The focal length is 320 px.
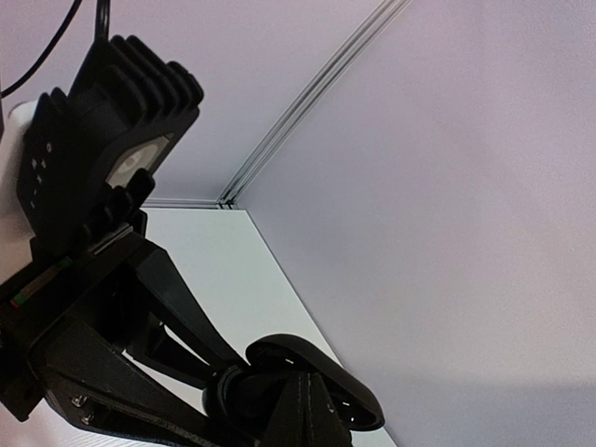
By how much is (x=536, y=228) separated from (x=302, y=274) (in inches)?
19.72

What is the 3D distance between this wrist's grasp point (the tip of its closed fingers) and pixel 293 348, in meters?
0.014

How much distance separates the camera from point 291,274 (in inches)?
29.14

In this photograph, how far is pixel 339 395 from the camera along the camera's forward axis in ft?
0.342

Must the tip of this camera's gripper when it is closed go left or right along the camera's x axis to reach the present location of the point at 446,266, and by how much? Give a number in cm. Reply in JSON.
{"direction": "right", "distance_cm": 26.7}

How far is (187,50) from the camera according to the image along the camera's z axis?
1.454 feet

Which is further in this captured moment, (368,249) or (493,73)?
(368,249)

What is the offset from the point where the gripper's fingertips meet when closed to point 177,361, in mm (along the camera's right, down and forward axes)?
(-58, 12, 38)

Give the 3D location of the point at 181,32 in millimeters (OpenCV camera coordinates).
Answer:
(-183, -294, 407)

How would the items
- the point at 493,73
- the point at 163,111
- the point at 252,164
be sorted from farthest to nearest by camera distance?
the point at 252,164
the point at 493,73
the point at 163,111

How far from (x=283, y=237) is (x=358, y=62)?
43.4cm

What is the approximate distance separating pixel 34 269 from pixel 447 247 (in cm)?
57.7

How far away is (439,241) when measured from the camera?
0.543 m

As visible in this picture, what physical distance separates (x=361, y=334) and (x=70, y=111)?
0.669m

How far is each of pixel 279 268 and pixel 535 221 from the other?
0.558m

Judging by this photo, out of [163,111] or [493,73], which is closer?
[163,111]

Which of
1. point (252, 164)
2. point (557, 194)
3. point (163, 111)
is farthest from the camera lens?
point (252, 164)

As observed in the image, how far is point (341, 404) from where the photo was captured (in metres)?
0.107

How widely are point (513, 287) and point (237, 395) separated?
541 mm

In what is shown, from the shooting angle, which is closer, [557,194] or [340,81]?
[557,194]

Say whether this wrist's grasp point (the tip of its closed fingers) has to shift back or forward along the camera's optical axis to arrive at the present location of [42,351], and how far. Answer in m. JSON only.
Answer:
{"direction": "back", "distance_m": 0.027}

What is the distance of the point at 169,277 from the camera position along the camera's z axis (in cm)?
11.6

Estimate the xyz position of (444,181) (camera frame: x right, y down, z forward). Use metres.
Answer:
(0.263, -0.075, 0.533)

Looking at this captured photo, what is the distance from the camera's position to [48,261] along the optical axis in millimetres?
89

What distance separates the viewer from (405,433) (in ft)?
1.872

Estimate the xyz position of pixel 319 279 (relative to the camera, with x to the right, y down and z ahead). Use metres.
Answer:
(0.045, 0.126, 0.695)

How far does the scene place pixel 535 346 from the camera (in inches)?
16.91
